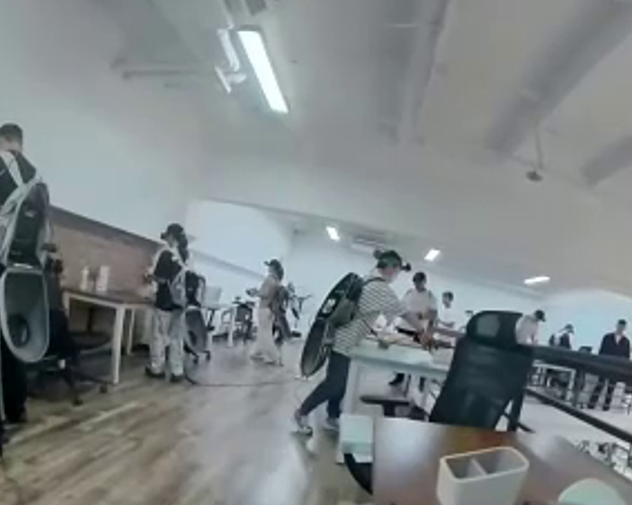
Prompt: How far back is the point at [575, 208] relative to the point at [427, 363], as seen by the camera? Report lengths in metres. Digits only.
Response: 1.72

Prompt: Estimate how far from the lens the point at [528, 302] is. Report lengths in metres. Digits only.
Response: 4.42

Prompt: How far off is the point at [465, 240] from whoever took this picture? Report lengths in metres. Digits only.
Response: 3.97

Prompt: camera to the point at [608, 320] distance pls
Report lengths in metres. Digits only.
Response: 3.63

